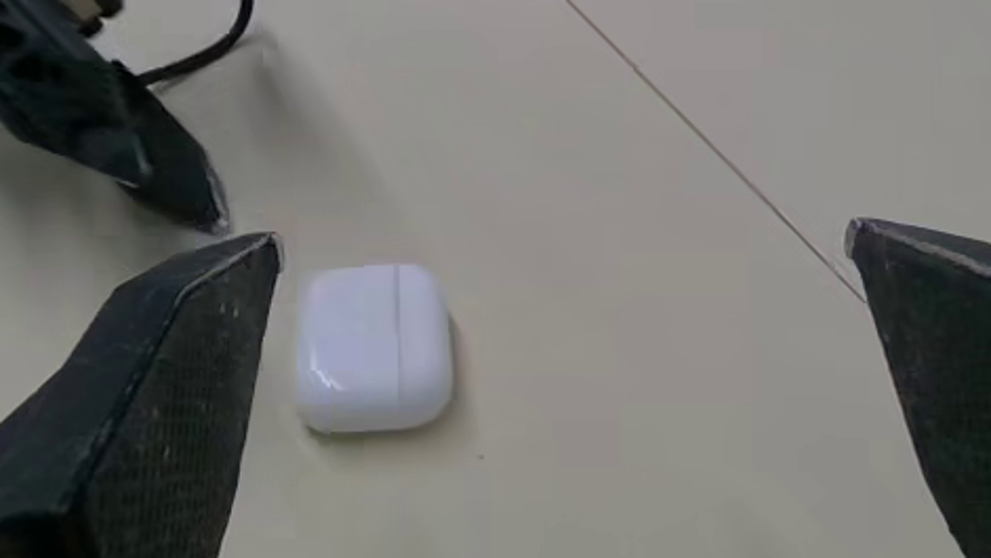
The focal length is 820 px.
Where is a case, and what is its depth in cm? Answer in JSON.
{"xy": [373, 348], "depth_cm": 21.9}
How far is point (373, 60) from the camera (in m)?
0.35
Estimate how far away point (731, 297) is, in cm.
25.3
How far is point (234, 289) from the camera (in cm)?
8.8
